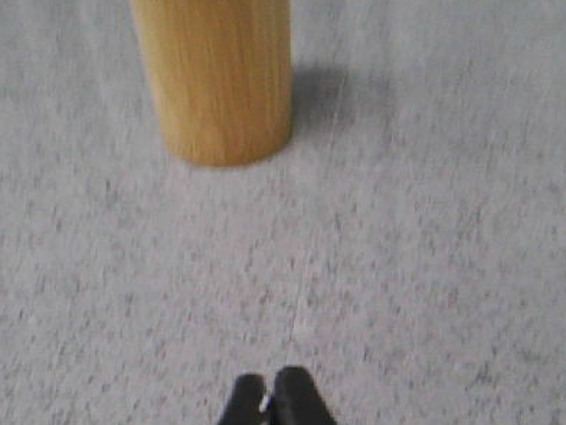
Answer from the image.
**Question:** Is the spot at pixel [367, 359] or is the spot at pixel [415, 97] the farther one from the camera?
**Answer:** spot at pixel [415, 97]

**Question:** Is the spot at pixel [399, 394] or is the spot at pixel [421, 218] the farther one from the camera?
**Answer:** spot at pixel [421, 218]

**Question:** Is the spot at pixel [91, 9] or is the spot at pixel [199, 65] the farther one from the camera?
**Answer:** spot at pixel [91, 9]

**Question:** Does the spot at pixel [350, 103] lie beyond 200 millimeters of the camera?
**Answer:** yes

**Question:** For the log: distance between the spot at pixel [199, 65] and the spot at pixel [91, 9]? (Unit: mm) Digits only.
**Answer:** 241

